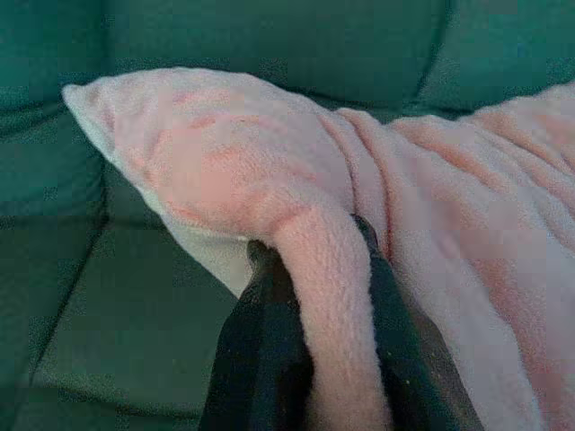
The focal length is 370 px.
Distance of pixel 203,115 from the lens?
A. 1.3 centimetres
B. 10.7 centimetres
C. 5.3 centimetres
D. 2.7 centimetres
B.

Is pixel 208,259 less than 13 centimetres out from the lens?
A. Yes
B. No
A.

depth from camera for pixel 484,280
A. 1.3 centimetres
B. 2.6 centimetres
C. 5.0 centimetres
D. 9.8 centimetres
D.

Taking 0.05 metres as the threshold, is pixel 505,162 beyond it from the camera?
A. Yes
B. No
A.

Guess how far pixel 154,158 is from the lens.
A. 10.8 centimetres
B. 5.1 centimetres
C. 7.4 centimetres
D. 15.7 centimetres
A.

